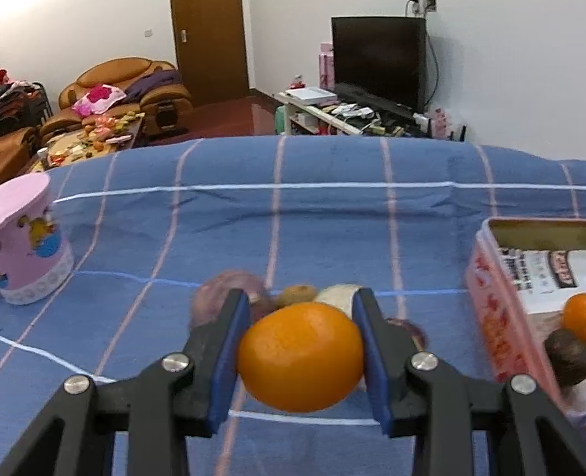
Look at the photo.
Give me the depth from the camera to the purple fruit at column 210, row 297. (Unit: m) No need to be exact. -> 0.17 m from the camera.
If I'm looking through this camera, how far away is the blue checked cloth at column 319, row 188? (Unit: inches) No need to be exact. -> The camera is 10 in from the blue checked cloth at column 319, row 188.
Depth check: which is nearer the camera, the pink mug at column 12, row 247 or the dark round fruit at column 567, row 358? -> Closer: the dark round fruit
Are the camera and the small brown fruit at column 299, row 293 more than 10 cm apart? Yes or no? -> yes
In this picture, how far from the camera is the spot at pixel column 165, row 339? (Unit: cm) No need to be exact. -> Around 20 cm.
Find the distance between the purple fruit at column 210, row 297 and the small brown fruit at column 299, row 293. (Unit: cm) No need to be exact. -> 6 cm or so.
